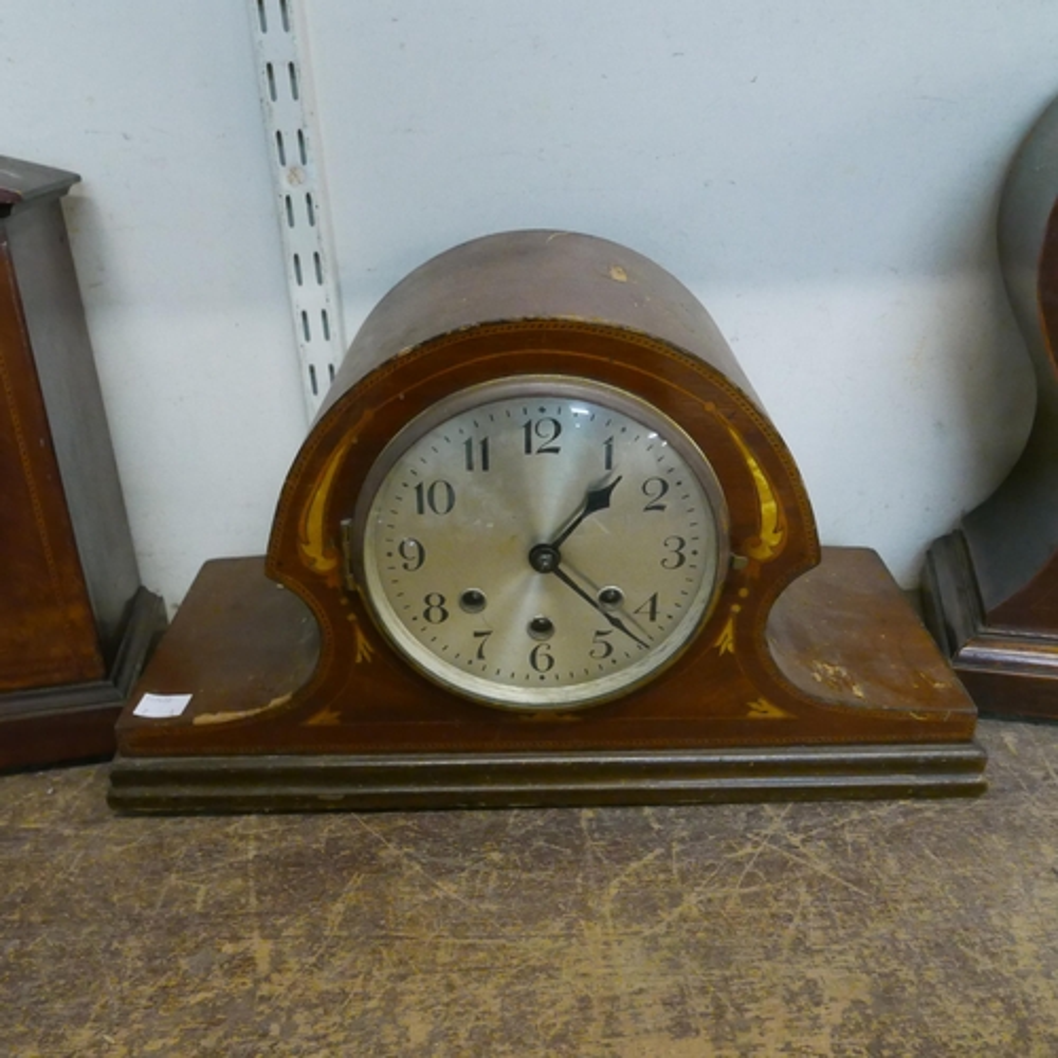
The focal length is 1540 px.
Q1. Estimate how far from the lens the wooden clock case at [676, 733] is.
A1. 74.8 centimeters

Q2. How far away from the viewer does the clock base at [726, 758] sit?
A2. 74.8 centimeters

Q3. Which is farther out, the point at [991, 479] or the clock dial at [542, 540]?
A3. the point at [991, 479]

